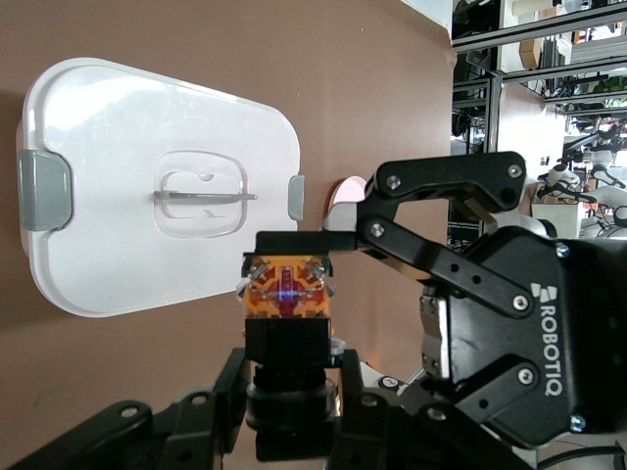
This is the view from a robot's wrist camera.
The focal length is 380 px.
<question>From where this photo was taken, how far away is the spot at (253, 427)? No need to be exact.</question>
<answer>~5 in</answer>
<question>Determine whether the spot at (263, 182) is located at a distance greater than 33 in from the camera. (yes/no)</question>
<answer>no</answer>
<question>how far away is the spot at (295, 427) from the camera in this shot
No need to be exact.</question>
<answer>~5 in</answer>
